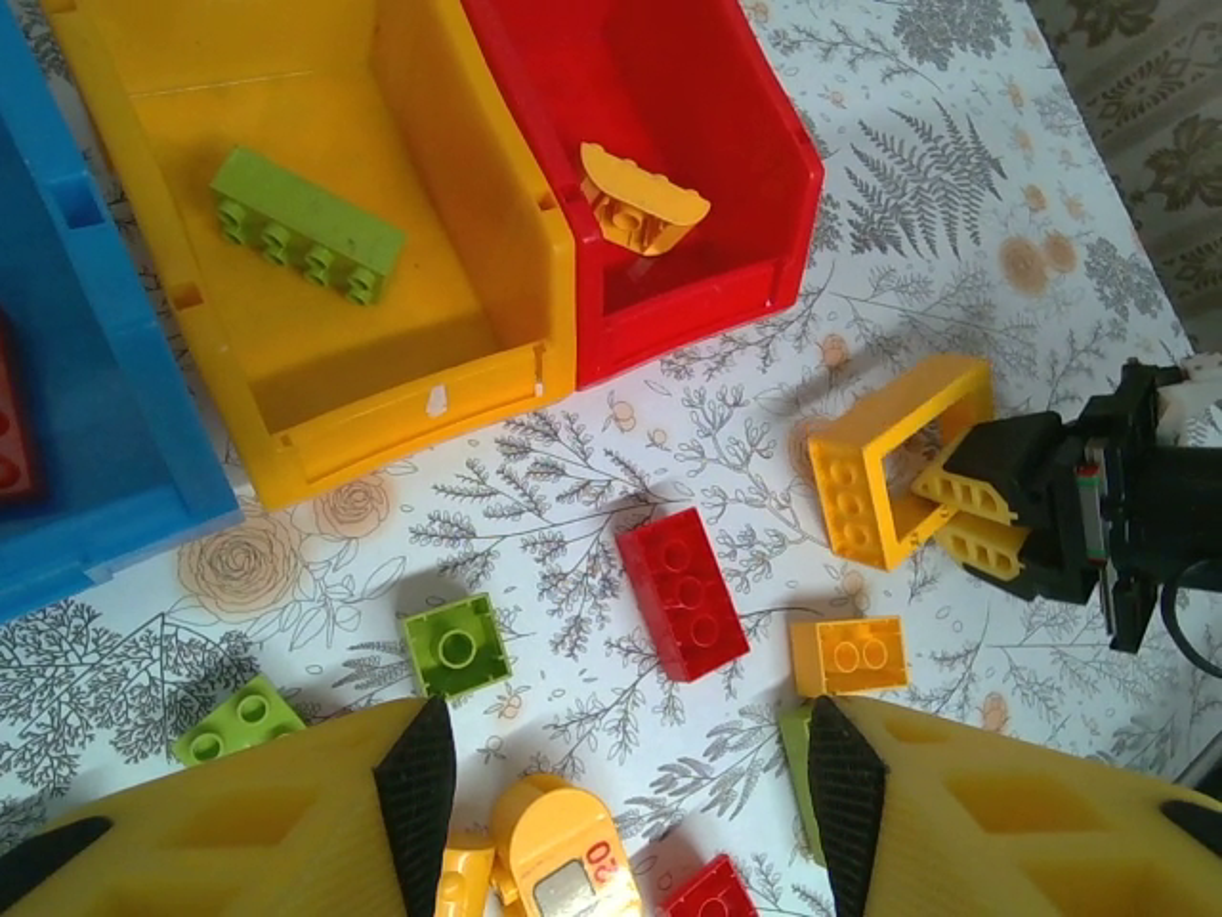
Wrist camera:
Would cropping away the right half of this picture keep the green brick at <306, 224> in view?
Yes.
Numbering them 1 and 2 from the right in this photo, which gets number 1, the green square at <459, 644> or the orange brick at <848, 654>?
The orange brick.
Wiping the photo from its left edge toward its right edge, which gets reached sooner, the orange brick at <848, 654> or the green square at <459, 644>?
The green square.
